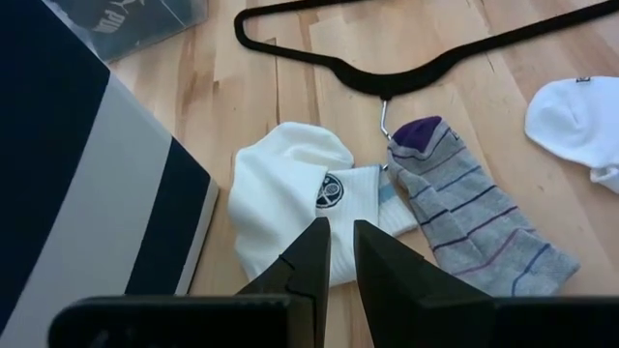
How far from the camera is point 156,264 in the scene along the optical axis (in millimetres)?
231

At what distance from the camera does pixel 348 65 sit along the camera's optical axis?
1.102 feet

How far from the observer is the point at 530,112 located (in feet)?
0.827

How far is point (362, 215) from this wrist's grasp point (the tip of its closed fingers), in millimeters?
141

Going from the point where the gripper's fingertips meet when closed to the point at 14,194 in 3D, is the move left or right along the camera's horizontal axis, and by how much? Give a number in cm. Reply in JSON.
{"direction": "left", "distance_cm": 14.5}

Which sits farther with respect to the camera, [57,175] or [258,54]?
[258,54]

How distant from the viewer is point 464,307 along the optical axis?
42mm

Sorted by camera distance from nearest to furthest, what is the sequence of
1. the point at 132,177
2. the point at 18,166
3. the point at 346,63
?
the point at 18,166, the point at 132,177, the point at 346,63

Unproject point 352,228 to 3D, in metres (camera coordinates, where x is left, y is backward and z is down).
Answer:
(-0.031, -0.242, 0.039)

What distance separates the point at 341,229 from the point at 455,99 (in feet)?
0.526

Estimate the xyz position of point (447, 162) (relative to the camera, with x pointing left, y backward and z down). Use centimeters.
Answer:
(-10.9, -25.2, -1.2)

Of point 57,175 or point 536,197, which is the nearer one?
point 57,175

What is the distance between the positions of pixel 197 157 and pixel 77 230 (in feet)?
0.595

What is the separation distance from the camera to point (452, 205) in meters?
0.237

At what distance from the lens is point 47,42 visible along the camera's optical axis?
150 millimetres

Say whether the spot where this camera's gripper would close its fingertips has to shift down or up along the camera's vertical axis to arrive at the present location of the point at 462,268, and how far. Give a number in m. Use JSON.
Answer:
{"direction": "down", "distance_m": 0.043}

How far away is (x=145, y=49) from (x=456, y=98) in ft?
1.470

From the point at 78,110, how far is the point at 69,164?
3.0 centimetres

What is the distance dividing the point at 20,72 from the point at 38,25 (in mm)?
25

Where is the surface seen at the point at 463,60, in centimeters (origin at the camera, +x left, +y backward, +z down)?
(-14.5, -29.8, -11.2)

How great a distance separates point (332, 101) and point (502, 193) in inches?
7.00

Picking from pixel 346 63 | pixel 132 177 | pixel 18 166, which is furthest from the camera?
pixel 346 63

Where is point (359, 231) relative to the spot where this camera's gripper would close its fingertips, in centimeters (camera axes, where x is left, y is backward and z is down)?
(-0.4, 1.3, -0.2)

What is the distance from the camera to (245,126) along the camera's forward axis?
345 millimetres

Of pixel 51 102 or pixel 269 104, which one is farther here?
pixel 269 104

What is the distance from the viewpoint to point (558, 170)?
0.763 feet

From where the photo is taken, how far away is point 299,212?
0.790 feet
